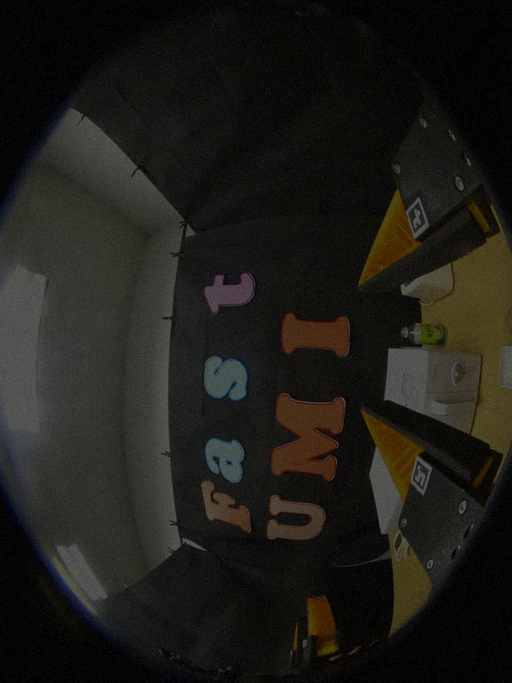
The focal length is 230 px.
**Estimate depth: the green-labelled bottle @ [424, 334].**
46cm

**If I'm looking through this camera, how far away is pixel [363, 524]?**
62cm

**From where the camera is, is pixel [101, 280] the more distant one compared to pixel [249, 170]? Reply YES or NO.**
YES

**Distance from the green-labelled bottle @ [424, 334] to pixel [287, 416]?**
64cm

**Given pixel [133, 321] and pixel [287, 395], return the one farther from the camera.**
Pixel [133, 321]

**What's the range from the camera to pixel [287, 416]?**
85cm

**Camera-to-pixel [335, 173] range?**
63cm

